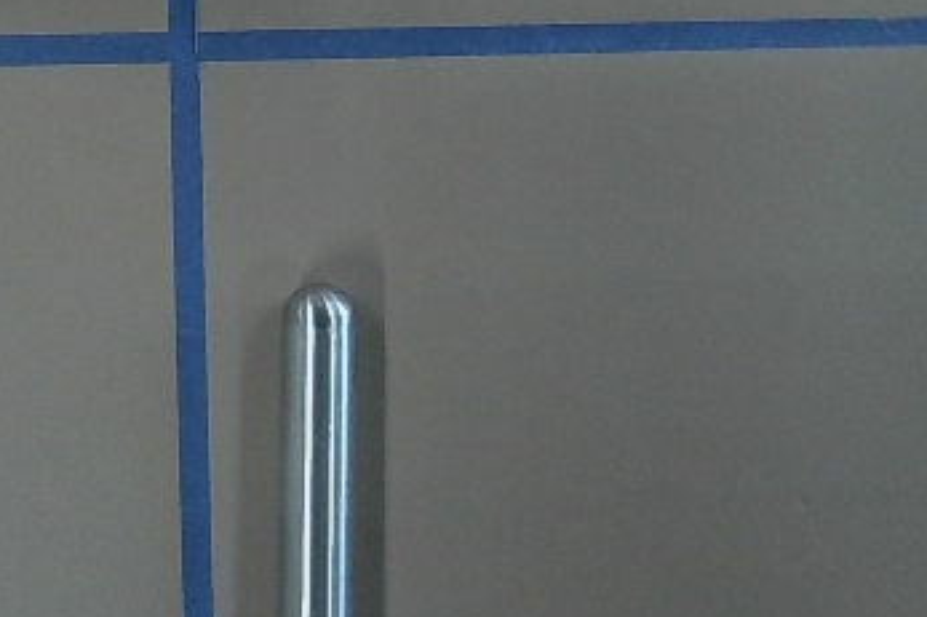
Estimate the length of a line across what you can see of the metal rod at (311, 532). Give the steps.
Real span ≈ 2.1 cm
Edges: (283, 532), (350, 533)
Span in pixels = sqrt((350 - 283)^2 + (533 - 532)^2) = 67 px
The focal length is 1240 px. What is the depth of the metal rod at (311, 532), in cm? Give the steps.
Depth = focal length * real span / span in pixels = 1240 * 2.1 / 67 = 38.9 cm
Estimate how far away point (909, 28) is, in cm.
41.7
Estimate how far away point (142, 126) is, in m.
0.401
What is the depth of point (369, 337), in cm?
40.9
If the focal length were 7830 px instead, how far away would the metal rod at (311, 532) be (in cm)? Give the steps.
Depth = focal length * real span / span in pixels = 7830 * 2.1 / 67 = 245.4 cm
